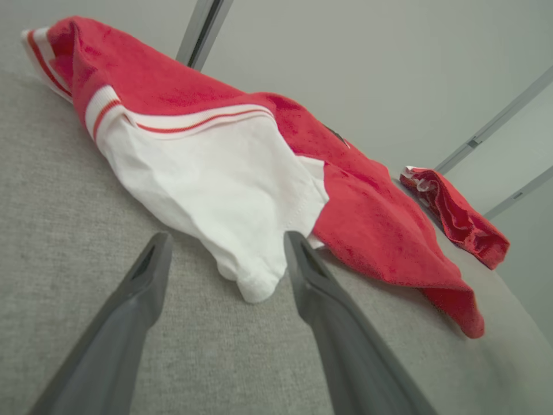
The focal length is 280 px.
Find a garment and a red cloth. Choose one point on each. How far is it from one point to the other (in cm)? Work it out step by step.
Garment: at (381, 249), depth ≈ 20.5 cm
Red cloth: at (471, 231), depth ≈ 39.5 cm
Difference across the image ≈ 23.1 cm
Depth difference = 39.5 - 20.5 = 19.0 cm
Total distance = √(difference across the image² + depth difference²) = √(23.1² + 19.0²) = 29.9 cm
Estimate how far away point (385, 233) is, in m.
0.206
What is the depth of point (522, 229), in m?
0.985
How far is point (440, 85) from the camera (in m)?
0.818
